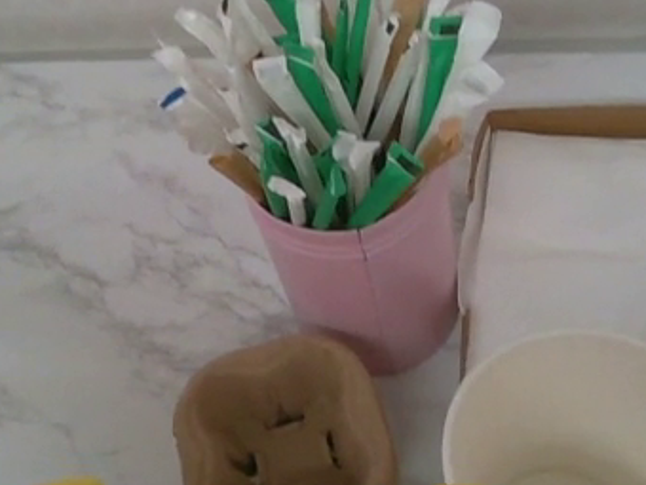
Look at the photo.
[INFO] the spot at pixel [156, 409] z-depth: 19 in
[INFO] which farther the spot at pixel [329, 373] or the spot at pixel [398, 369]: the spot at pixel [398, 369]
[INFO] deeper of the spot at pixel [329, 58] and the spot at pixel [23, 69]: the spot at pixel [23, 69]
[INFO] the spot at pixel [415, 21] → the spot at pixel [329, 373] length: 7 in
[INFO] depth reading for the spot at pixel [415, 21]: 13 in
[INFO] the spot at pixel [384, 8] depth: 14 in
